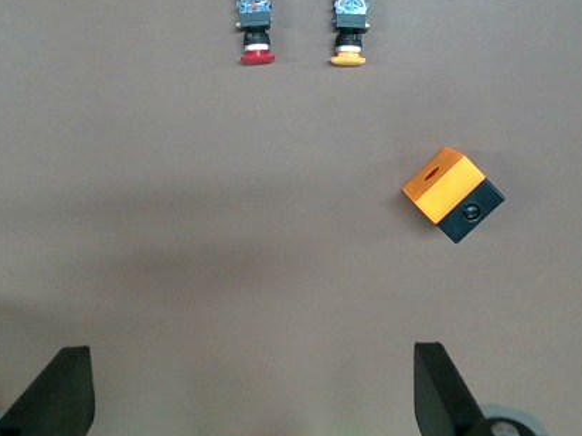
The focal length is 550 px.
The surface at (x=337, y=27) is 0.8 inches above the work surface.
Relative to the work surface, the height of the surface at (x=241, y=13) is 1.1 inches.
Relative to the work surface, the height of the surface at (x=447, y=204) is 3.0 inches.
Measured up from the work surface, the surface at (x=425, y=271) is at 0.0 inches.
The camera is 24.9 inches above the work surface.
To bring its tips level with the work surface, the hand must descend 18.9 inches.
